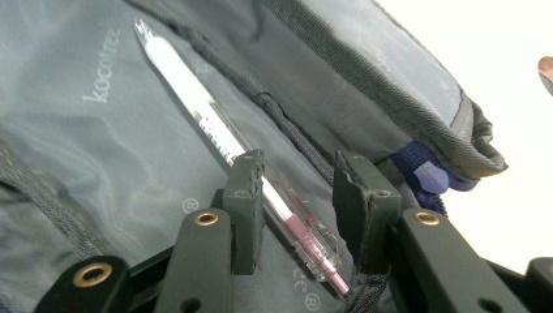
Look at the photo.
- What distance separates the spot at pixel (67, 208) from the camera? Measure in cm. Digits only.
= 9.9
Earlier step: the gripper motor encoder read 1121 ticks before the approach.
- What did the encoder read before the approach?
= 1121 ticks.
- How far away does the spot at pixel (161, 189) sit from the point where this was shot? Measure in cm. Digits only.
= 11.1
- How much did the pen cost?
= Can't tell from the photo.
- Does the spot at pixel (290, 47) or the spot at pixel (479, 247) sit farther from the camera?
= spot at pixel (479, 247)
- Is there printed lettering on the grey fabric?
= Yes, there is.
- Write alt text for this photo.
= Dark gripper jaws are positioned around a pen lying on grey fabric.
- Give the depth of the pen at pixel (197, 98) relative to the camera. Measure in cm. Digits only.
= 12.3
